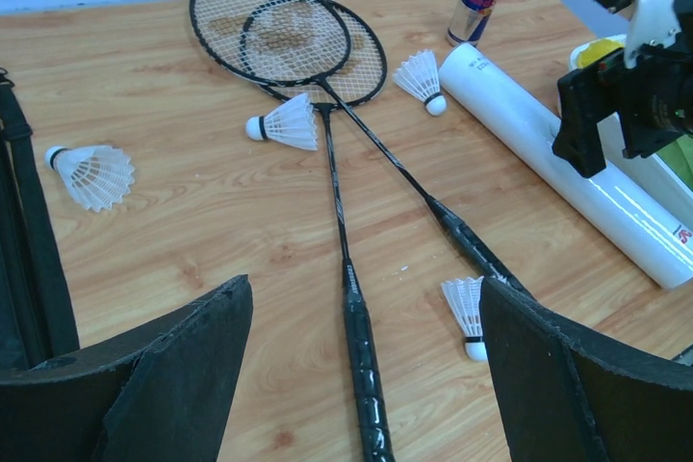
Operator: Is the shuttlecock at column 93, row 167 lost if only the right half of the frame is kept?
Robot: Yes.
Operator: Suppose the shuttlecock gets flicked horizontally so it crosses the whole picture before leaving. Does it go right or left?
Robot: Right.
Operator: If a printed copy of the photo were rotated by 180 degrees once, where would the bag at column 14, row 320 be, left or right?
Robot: Right.
